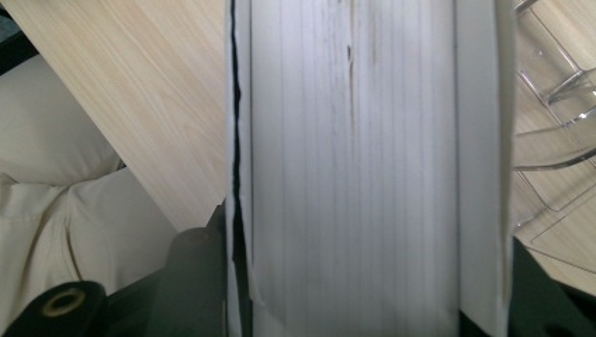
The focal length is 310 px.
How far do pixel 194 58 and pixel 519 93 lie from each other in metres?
0.30

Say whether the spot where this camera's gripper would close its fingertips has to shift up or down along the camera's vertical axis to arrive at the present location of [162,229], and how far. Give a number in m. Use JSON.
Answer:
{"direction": "down", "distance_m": 0.069}

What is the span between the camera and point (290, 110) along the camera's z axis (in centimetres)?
6.6

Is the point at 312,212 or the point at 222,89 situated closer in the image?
the point at 312,212

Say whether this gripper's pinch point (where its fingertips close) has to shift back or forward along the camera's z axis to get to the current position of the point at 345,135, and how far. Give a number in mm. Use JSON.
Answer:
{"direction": "back", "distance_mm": 47}

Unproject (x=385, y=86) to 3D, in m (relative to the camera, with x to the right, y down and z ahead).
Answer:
(0.019, -0.017, 0.065)

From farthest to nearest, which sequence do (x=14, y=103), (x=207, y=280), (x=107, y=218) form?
(x=14, y=103)
(x=107, y=218)
(x=207, y=280)

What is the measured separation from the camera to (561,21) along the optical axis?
0.27m

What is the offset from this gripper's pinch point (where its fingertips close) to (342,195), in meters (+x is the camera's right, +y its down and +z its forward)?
(0.001, -0.001, -0.047)

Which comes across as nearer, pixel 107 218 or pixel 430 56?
pixel 430 56

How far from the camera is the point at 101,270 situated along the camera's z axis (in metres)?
0.35

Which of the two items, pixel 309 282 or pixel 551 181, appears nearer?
pixel 309 282

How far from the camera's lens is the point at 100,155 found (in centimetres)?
42.9

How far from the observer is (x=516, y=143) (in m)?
0.27

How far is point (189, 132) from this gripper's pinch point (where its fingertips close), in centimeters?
21.8

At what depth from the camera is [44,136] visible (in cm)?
39.3

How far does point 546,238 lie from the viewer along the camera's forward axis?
0.887 ft

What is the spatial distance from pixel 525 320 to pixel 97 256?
40.9cm

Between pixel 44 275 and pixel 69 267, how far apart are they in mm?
29

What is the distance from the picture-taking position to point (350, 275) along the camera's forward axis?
0.214 ft

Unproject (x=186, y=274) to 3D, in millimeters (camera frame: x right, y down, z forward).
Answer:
(-23, 22, 63)

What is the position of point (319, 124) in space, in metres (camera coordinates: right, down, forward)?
(0.005, -0.009, 0.066)

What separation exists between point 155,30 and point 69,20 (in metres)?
0.09

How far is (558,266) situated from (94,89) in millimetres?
466

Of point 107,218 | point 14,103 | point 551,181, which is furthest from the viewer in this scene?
point 14,103

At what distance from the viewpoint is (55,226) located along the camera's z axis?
362mm
